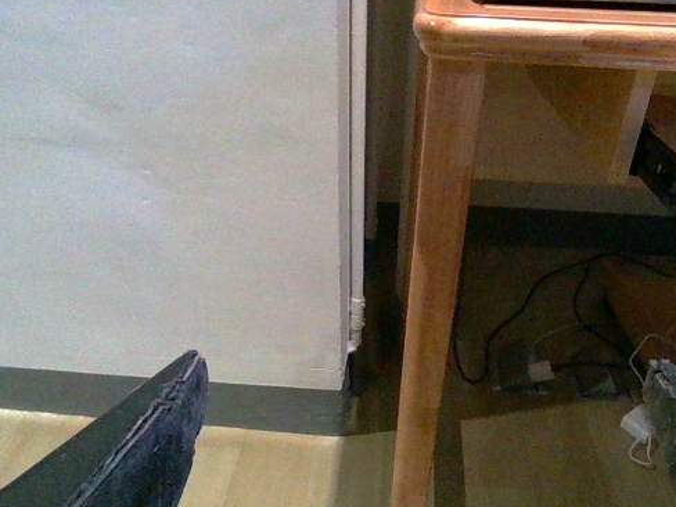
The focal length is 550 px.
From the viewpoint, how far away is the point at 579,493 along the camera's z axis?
87.8 cm

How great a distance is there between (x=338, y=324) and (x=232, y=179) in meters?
0.278

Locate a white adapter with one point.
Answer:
[639,425]

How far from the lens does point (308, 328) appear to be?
2.863 ft

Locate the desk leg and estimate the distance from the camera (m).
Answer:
[434,309], 0.455 m

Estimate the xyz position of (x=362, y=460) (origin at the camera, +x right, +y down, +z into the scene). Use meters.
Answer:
(0.043, 0.358, 0.949)

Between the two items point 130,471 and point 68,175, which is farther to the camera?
point 68,175

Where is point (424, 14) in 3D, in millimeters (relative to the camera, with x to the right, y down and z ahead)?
(53, -146, 336)

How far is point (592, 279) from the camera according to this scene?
1.421 meters

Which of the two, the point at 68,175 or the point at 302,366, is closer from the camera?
the point at 68,175

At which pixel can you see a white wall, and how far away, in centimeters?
(141, 129), 72.1 centimeters

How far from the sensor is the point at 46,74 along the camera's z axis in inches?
27.38

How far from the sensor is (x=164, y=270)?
835mm

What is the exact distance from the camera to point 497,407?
1047 mm

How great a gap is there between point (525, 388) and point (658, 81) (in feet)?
2.803

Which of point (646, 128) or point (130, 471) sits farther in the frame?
point (646, 128)

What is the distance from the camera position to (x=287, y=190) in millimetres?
751

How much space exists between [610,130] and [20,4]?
65.1cm

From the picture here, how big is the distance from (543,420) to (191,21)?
886 millimetres

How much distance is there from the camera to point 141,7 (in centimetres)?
64.3
